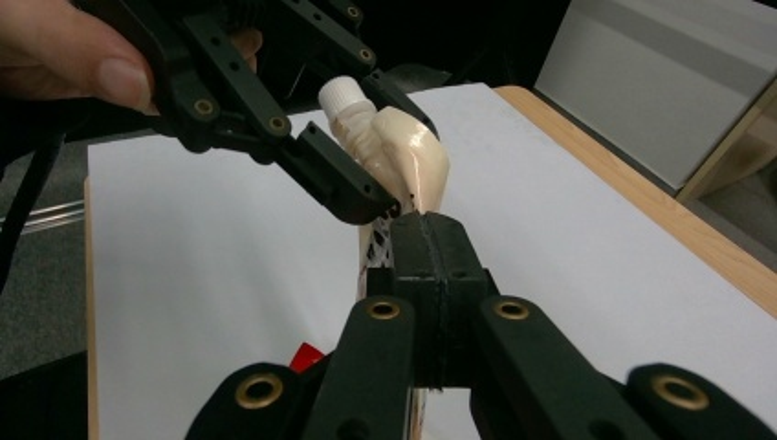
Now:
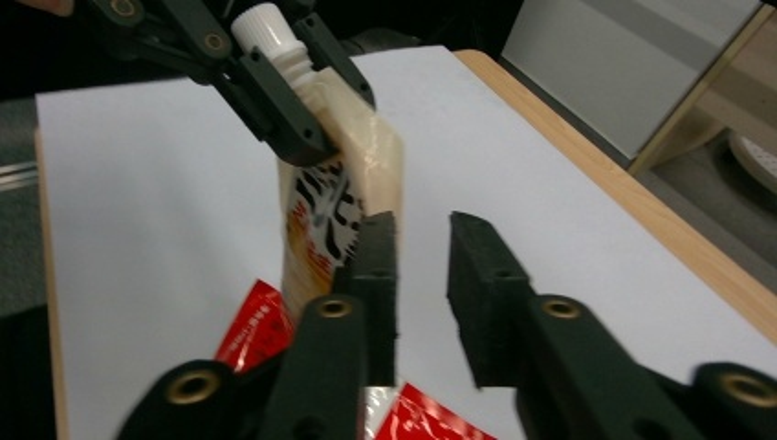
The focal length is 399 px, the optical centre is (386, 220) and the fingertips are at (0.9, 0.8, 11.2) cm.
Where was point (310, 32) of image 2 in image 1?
[377, 82]
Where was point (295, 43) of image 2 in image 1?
[360, 98]
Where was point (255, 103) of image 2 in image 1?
[316, 170]
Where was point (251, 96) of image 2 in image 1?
[312, 164]
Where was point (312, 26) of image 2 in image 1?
[378, 78]
